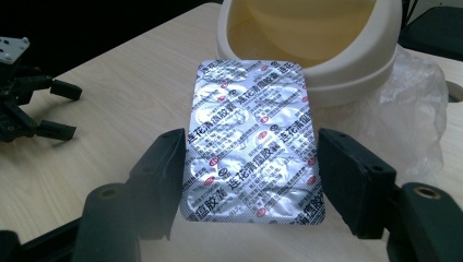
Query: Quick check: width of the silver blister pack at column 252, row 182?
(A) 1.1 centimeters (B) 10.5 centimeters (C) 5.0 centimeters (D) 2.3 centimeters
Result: (C)
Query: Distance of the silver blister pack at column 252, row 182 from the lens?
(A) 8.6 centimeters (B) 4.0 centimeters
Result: (A)
